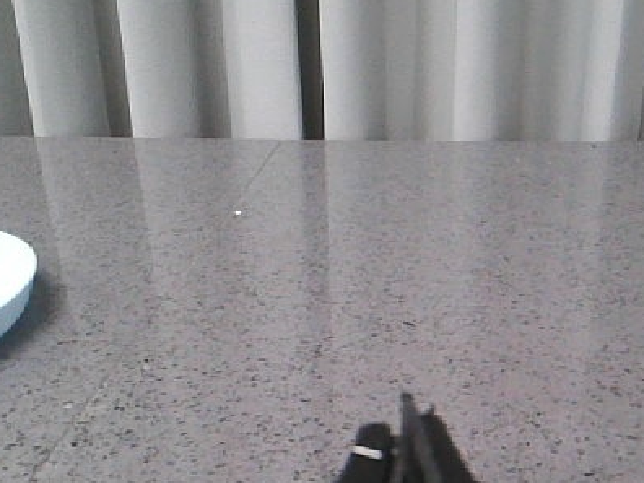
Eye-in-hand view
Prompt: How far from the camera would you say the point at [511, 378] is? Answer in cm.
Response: Close to 31.9 cm.

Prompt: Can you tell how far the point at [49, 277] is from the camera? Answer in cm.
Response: Somewhere near 44.2 cm.

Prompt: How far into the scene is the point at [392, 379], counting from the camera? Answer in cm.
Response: Roughly 32.2 cm from the viewpoint.

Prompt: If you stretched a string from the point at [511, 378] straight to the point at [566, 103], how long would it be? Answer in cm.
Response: I'd say 42.3 cm.

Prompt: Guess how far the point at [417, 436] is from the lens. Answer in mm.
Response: 105 mm.

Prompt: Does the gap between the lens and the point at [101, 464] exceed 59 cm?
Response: No.

